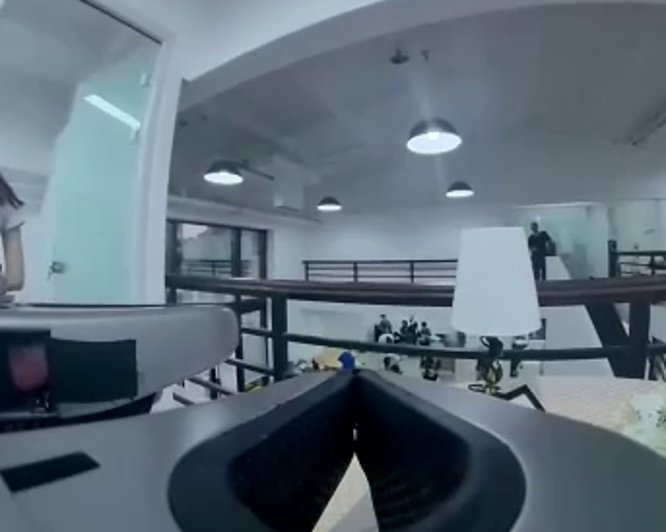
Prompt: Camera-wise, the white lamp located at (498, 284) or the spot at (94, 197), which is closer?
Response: I'd say the white lamp located at (498, 284).

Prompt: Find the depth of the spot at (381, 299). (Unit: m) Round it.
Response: Depth: 1.00 m.

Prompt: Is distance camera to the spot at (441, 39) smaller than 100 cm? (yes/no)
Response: No

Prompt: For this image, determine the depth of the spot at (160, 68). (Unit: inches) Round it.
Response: Close to 50 in.

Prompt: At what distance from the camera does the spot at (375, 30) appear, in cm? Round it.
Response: It's about 104 cm away.

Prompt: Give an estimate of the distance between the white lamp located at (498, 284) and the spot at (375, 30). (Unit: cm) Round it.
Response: Close to 125 cm.

